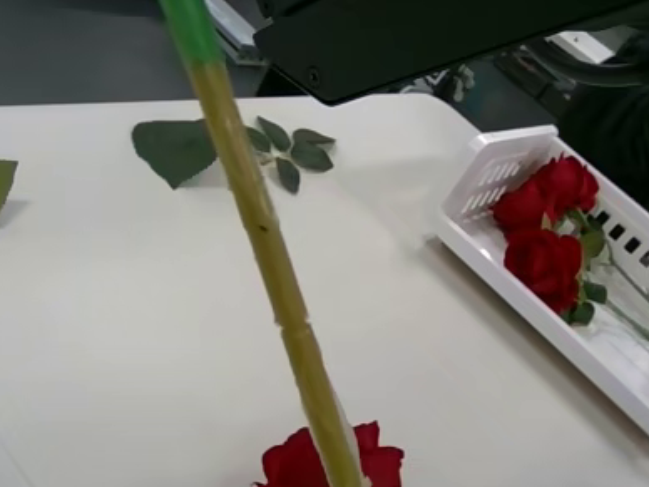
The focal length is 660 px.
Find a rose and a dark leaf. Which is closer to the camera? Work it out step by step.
Rose: pixel (552, 266), depth ~ 66.3 cm
Dark leaf: pixel (173, 151), depth ~ 55.8 cm
Comparison: 55.8 < 66.3
Answer: dark leaf
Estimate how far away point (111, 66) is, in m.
2.154
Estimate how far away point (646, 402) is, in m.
0.603
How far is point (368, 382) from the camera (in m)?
0.483
